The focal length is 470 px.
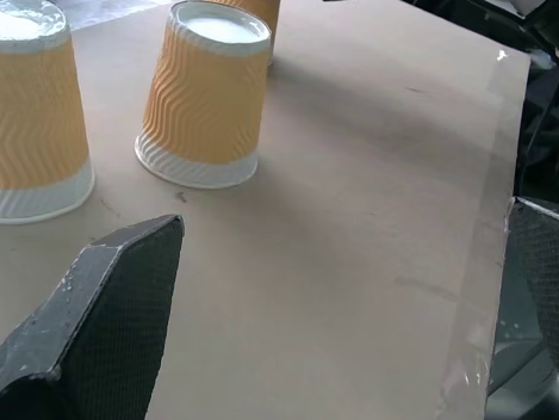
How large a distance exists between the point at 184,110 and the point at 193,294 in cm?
9.8

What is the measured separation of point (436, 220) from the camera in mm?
305

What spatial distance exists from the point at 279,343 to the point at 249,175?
11.6 cm

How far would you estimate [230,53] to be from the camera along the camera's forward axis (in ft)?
0.766

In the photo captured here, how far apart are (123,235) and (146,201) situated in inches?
6.80

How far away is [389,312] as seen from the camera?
0.236 metres

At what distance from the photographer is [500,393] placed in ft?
1.222

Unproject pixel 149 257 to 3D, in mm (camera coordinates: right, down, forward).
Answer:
(-23, 8, 85)

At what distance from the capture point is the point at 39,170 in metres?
0.218

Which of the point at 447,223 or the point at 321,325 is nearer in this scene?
the point at 321,325

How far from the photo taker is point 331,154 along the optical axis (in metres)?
0.332

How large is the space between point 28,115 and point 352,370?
0.574 feet

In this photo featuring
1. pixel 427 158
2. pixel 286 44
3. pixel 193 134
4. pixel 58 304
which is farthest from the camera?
pixel 286 44

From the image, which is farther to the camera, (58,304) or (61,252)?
(61,252)

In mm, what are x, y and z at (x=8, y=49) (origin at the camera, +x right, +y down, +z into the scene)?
(-103, -61, 183)

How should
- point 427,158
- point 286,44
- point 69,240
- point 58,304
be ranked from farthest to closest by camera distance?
point 286,44 → point 427,158 → point 69,240 → point 58,304

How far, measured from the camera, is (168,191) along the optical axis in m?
0.262

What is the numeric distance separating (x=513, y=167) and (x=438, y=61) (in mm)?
207

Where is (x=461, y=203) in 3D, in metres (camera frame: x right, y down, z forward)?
(0.128, -0.005, 0.326)

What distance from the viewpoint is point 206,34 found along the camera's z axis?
0.236 meters

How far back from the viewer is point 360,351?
0.214 metres

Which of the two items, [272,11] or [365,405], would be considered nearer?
[365,405]

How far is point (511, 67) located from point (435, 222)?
0.405 meters
